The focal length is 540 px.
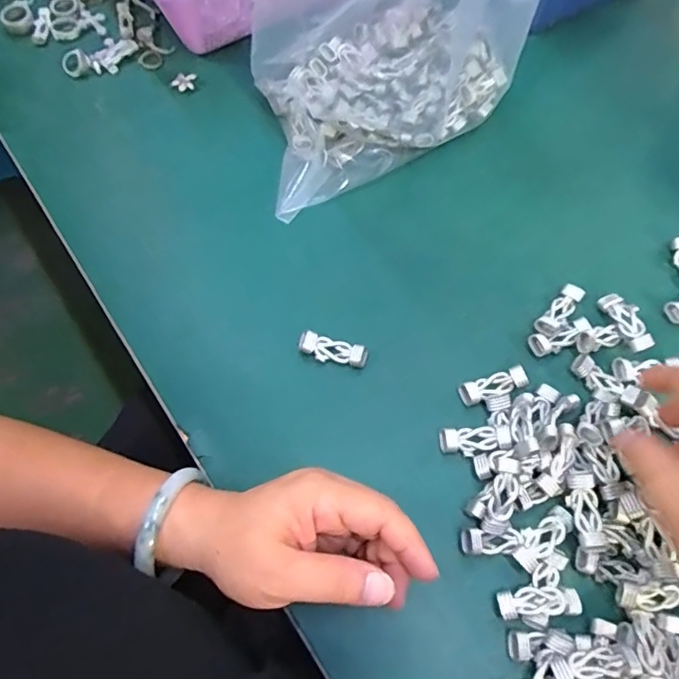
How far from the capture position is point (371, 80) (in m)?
0.424

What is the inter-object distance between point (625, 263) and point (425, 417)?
19.1 cm

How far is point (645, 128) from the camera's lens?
0.458 meters

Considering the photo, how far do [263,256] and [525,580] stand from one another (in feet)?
0.907

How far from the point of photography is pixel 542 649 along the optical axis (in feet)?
0.965

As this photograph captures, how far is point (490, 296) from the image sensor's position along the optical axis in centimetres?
38.7

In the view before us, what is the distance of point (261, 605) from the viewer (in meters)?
0.258

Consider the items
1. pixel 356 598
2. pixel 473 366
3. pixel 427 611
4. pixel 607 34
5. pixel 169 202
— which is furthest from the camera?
pixel 607 34

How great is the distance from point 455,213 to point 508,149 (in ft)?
0.245

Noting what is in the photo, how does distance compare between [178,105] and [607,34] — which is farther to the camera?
[607,34]

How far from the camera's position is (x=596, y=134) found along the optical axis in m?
0.448

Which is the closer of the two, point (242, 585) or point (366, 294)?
point (242, 585)

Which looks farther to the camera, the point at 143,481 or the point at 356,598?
the point at 143,481

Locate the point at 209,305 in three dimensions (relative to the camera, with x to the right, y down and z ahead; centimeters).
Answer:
(-9.5, -2.5, 39.1)

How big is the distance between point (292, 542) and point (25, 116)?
406mm

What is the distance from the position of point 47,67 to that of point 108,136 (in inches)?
3.46

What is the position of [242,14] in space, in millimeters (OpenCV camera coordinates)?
(-78, -260, 436)

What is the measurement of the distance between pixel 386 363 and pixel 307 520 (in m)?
0.137

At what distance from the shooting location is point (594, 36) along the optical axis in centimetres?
48.6

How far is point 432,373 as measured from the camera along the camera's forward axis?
0.364m

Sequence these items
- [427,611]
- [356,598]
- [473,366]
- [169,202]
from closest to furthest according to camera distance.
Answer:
[356,598], [427,611], [473,366], [169,202]

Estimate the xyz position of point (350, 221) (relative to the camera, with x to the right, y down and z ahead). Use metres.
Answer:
(0.009, -0.089, 0.411)

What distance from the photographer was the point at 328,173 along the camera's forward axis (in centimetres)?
41.1
